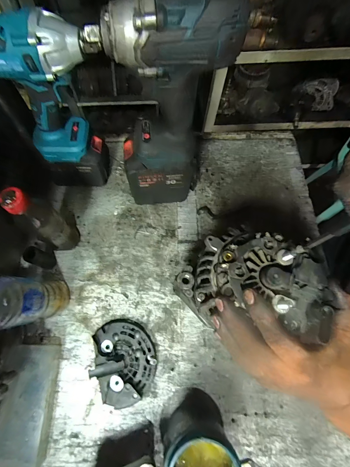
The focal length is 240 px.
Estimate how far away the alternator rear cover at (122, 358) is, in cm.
38.5
